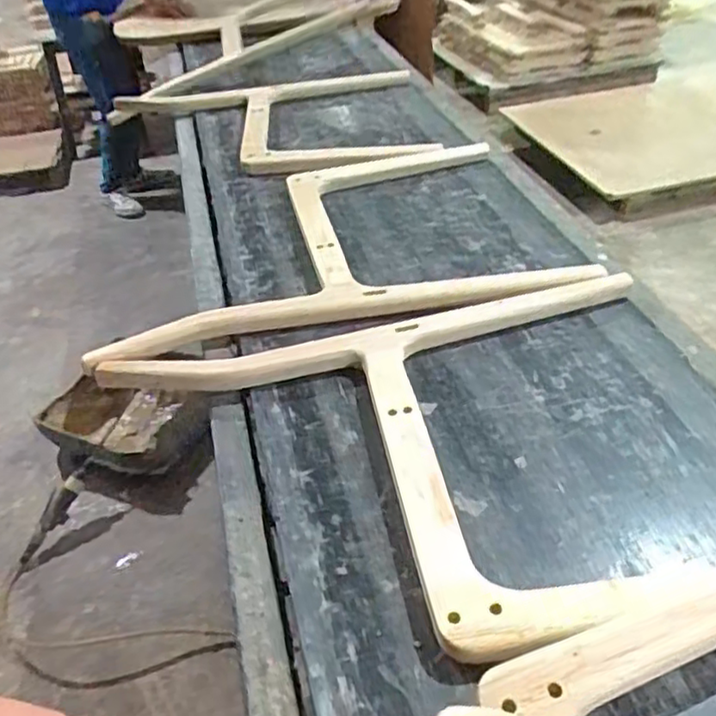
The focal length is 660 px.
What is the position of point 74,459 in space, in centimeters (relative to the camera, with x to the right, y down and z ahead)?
(-69.5, 24.8, 162.0)

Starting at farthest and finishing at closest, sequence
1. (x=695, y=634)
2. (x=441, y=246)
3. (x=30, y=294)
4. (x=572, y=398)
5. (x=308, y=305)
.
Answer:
(x=30, y=294), (x=441, y=246), (x=308, y=305), (x=572, y=398), (x=695, y=634)

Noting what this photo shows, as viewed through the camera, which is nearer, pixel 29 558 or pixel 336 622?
pixel 336 622

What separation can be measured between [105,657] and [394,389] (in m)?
0.94

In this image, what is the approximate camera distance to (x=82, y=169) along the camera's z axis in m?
2.65

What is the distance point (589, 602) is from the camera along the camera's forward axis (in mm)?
610

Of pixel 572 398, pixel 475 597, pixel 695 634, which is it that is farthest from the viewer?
pixel 572 398

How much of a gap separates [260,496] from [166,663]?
0.78 metres

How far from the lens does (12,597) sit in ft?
4.87

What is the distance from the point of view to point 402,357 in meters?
0.91

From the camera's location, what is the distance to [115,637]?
4.425ft

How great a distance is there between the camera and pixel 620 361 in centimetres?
89.3

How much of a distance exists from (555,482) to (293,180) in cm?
82.2

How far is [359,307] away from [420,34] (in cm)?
179.5

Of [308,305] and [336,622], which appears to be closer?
[336,622]

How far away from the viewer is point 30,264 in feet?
7.72

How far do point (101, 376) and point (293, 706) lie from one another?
0.51m

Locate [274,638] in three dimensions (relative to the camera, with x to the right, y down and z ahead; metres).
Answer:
(-0.082, 0.274, 0.646)

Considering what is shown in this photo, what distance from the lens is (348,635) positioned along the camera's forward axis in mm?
632

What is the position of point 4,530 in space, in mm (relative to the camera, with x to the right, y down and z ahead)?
(-875, 427, 1639)

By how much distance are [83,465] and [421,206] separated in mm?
1036

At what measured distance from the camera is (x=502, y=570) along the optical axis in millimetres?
677

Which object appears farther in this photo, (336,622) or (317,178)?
(317,178)
